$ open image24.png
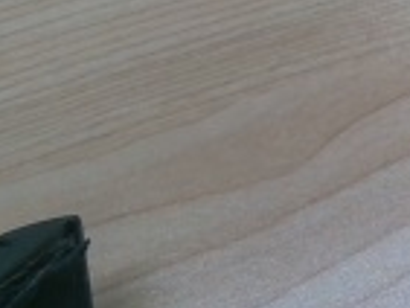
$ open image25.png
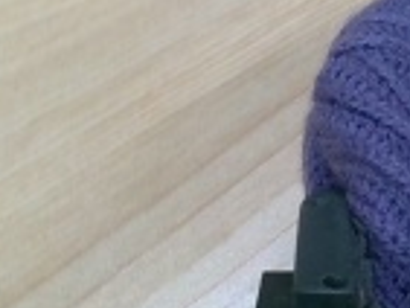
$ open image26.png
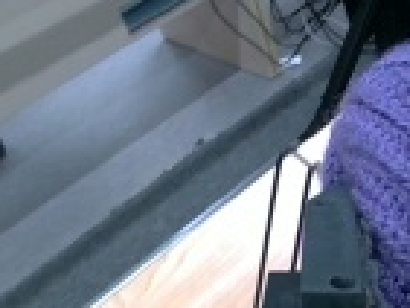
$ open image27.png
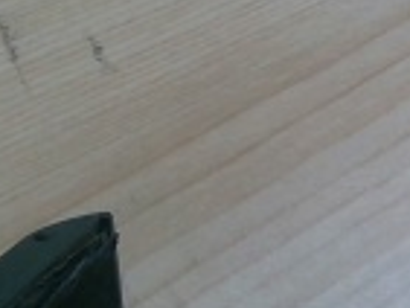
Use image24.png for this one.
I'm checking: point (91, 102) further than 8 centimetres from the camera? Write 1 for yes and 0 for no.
1
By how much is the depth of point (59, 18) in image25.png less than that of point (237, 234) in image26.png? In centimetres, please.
37.9 centimetres
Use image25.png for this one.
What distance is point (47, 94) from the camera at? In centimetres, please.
20.7 centimetres
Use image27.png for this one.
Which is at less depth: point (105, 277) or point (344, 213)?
Point (105, 277)
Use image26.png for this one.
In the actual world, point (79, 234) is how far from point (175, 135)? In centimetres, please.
39.1 centimetres
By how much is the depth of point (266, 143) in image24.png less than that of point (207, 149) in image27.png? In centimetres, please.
4.7 centimetres
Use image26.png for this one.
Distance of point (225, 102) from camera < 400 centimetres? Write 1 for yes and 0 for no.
1
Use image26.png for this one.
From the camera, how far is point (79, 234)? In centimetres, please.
160.9 centimetres
